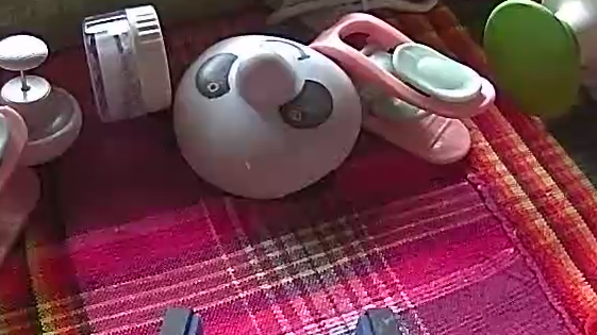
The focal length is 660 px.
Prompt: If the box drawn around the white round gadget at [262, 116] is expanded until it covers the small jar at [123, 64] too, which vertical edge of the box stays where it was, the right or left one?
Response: right

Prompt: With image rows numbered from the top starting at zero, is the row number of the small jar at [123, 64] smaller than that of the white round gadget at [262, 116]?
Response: yes

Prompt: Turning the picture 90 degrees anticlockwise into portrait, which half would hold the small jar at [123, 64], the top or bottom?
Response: bottom

